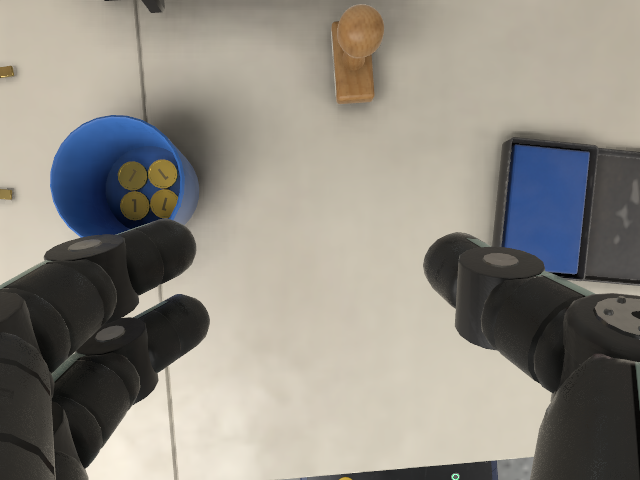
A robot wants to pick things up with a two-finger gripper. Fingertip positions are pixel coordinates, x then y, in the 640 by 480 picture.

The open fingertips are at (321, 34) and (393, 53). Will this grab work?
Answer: Yes

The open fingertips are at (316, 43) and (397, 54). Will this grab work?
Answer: Yes

